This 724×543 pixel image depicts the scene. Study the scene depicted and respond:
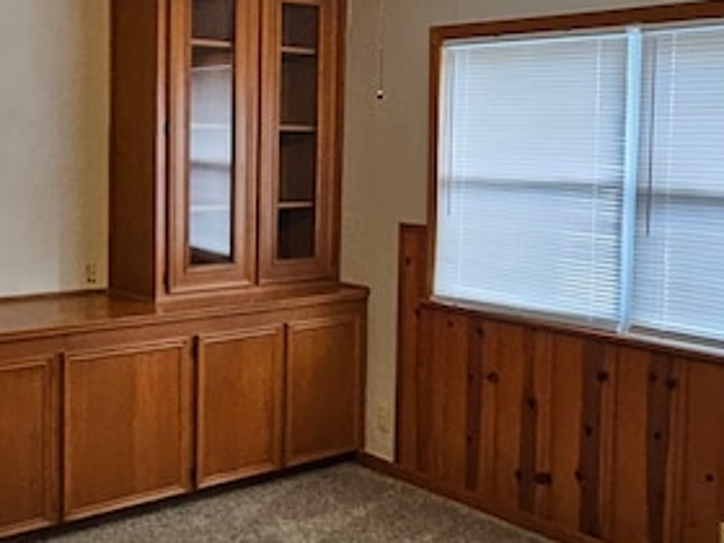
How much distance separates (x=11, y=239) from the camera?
4.10m

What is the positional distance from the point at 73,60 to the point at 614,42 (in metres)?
2.24

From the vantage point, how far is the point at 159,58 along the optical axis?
4.02 metres

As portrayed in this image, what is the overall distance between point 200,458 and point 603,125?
84.1 inches

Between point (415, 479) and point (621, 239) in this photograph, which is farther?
point (415, 479)

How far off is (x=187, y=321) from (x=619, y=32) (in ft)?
6.69

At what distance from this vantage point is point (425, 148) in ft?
14.6

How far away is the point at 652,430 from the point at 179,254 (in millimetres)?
1975

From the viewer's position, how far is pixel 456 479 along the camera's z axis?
14.6 feet

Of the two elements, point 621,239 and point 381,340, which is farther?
point 381,340

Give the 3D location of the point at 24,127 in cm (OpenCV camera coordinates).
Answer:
(-145, -61, 407)

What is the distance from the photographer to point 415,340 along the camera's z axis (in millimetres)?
4579

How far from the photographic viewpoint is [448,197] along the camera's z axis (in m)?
4.40

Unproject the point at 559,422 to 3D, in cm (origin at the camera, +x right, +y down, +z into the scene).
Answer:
(76, 59, 405)

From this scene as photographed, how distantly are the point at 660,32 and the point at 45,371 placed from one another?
8.45 feet

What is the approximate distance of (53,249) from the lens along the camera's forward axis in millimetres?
4235

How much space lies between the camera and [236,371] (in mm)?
4329

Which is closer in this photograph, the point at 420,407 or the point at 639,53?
the point at 639,53

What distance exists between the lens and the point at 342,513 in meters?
4.21

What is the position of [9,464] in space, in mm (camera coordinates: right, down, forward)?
(-1316, 718, 3601)

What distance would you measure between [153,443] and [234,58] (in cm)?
169
